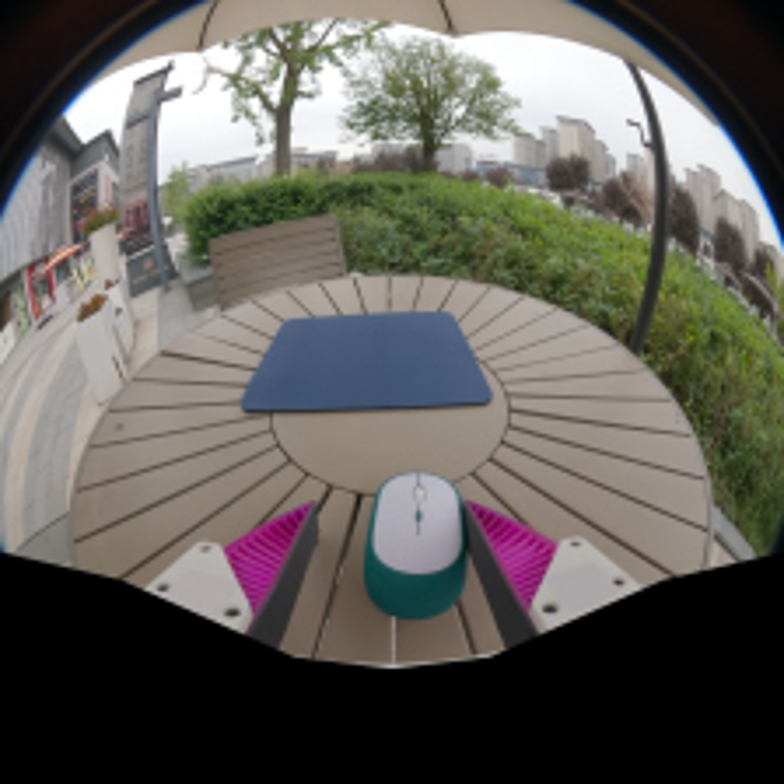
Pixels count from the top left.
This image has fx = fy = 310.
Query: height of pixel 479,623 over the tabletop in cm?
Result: 0.0 cm
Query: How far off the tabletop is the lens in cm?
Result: 19.1 cm
